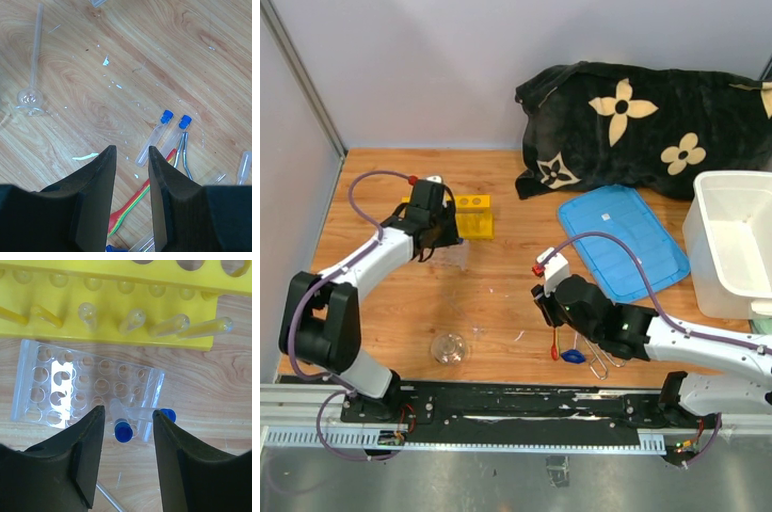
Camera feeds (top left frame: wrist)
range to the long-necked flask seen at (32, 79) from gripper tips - 20.4 cm
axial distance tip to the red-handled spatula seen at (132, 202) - 1.0 cm
